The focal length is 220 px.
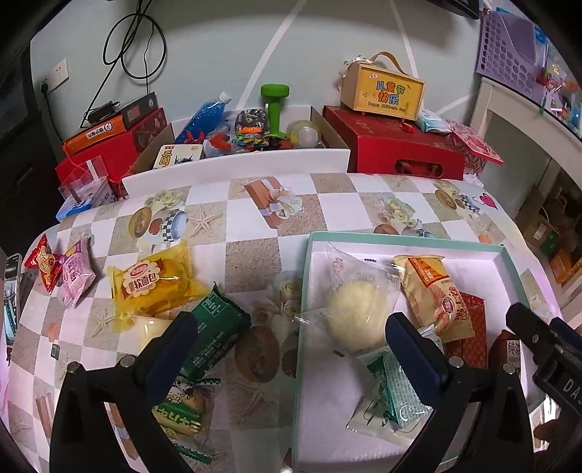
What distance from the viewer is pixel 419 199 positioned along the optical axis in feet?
1.021

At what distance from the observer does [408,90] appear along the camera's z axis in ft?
1.347

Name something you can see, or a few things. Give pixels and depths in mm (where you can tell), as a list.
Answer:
- yellow bread packet (153, 282): 174 mm
- green dumbbell (272, 109): 489 mm
- red packet (41, 262)
- dark green packet (215, 334): 165 mm
- pale green packet (395, 396): 112 mm
- teal-rimmed white tray (400, 241): 229 mm

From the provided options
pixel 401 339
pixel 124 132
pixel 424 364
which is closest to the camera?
pixel 424 364

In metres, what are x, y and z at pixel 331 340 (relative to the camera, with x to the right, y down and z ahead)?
(0.037, 0.079, 0.184)

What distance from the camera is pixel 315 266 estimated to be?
0.234m

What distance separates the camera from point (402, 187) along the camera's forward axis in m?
0.325

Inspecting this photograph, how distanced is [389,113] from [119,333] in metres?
0.697

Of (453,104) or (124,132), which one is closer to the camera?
(124,132)

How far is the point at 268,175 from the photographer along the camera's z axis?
341 millimetres

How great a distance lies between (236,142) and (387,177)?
0.316 metres

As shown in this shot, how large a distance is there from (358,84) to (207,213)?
0.458 metres

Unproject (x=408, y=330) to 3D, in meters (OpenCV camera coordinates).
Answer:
(0.053, 0.036, 0.085)

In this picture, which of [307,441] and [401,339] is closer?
[401,339]

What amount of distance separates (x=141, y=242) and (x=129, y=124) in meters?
0.327

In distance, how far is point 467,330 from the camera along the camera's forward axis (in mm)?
151

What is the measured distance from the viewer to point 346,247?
0.782 ft

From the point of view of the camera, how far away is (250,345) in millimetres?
183
